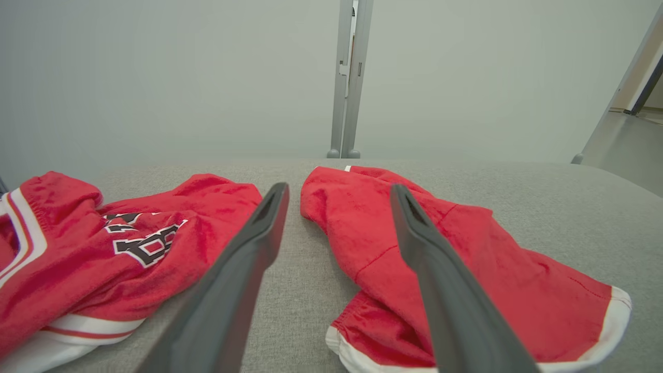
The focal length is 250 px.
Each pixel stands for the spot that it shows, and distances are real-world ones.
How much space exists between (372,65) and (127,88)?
0.652m

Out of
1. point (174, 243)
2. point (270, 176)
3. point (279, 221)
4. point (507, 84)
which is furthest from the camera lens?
point (507, 84)

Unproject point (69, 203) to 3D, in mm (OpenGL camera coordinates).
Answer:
(-252, -26, -231)

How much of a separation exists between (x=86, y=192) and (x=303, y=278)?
0.238 metres

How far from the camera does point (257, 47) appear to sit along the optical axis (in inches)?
25.12

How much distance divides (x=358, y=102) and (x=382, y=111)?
8.1cm

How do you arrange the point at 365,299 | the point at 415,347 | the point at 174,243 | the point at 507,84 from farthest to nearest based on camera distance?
1. the point at 507,84
2. the point at 174,243
3. the point at 365,299
4. the point at 415,347

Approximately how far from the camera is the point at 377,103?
0.759 meters

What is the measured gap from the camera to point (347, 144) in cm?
81.7

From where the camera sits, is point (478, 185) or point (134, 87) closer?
point (478, 185)

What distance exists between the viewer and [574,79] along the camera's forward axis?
0.802 meters

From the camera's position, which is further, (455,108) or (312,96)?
(455,108)

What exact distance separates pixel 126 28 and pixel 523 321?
88.0 centimetres

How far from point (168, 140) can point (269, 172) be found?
495mm

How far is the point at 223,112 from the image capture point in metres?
0.706

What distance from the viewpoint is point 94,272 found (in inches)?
6.76

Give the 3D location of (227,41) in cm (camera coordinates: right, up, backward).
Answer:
(-25.6, 33.9, -62.0)

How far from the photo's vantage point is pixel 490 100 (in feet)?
2.631

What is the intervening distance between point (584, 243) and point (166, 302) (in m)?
0.473

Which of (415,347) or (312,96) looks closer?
(415,347)

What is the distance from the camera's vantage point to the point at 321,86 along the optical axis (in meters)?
0.711

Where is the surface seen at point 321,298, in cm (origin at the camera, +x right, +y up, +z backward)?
(-0.8, -10.9, -22.4)

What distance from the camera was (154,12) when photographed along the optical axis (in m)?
0.566
